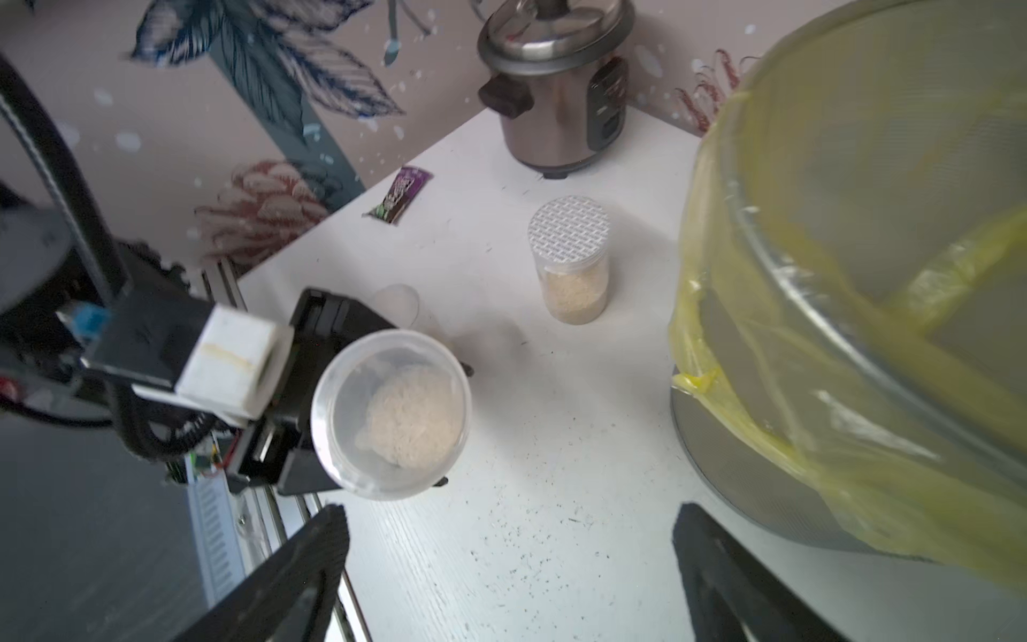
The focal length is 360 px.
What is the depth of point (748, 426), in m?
0.191
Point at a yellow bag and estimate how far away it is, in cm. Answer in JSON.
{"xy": [832, 270], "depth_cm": 12.4}
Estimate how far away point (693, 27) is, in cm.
52.8
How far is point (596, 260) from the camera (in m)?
0.358
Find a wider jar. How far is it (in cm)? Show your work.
Position in the image: (568, 228)
Endpoints: (568, 196), (568, 323)
Size in pixels = 323 − 196 = 127 px
Physical size ≈ 13.7 cm
Distance = focal length × physical size ÷ size in pixels = 360 × 13.7 ÷ 127 = 38.8 cm
